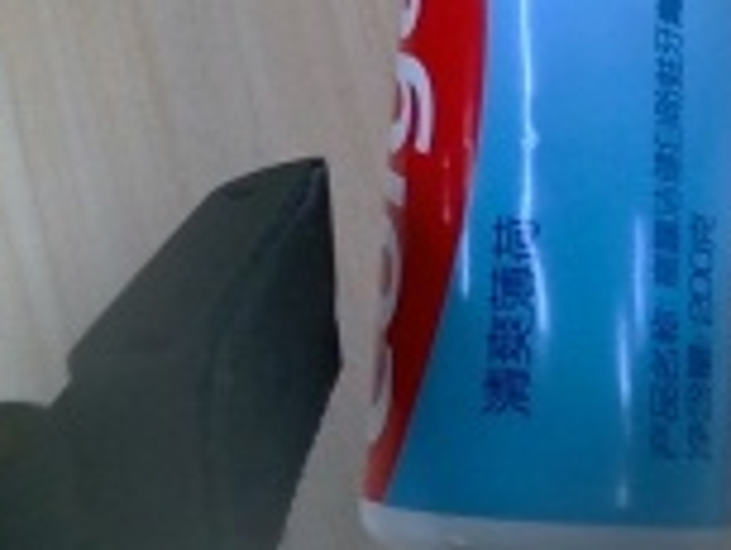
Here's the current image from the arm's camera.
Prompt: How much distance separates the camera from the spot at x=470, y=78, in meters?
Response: About 0.099 m

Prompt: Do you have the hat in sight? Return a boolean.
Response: False

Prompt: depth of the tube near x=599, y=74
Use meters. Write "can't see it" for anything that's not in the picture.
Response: About 0.098 m

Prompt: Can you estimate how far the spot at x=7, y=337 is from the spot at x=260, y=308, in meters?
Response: About 0.083 m

